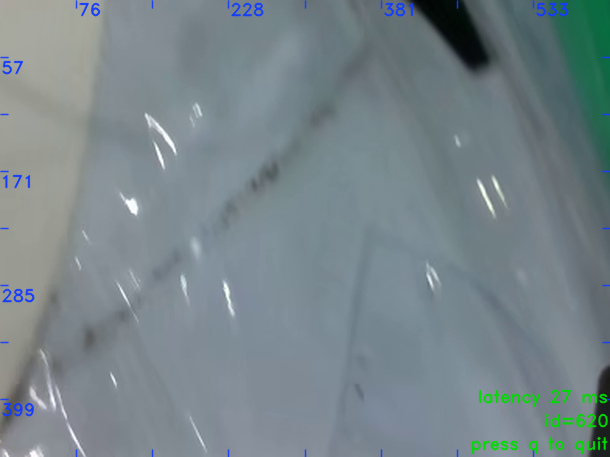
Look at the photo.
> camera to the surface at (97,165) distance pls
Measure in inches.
11
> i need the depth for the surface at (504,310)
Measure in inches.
10
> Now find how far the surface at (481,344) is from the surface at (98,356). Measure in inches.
4
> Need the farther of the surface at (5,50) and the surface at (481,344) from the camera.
surface at (5,50)
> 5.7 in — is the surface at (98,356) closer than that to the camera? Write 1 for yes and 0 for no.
0
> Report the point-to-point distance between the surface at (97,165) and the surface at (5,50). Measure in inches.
2
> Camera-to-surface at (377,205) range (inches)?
10
